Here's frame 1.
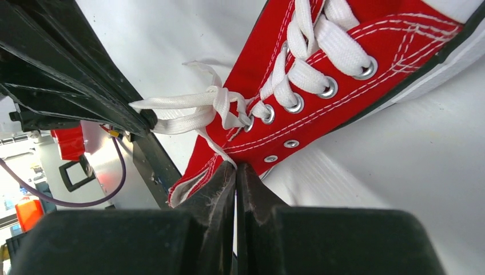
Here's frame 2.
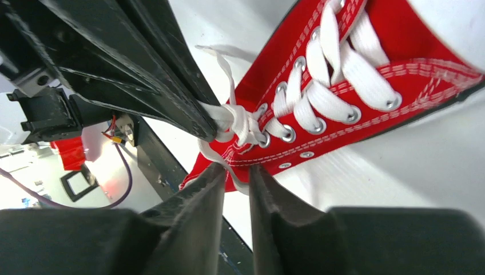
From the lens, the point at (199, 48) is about 10 in away.
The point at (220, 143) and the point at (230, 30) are 4 in apart.
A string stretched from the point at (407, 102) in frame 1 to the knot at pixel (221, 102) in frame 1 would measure 4 in.
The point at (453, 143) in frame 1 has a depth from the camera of 5 in.
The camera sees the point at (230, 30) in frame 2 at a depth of 8 in.
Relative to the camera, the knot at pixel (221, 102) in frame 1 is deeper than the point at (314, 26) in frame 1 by 1 in.
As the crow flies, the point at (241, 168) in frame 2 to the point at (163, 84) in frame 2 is 3 in.
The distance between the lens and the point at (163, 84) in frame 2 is 4 in.
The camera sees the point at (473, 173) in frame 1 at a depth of 4 in.
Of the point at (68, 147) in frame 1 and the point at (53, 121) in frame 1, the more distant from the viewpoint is the point at (68, 147) in frame 1.
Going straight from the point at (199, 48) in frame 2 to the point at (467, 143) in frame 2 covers 9 in.
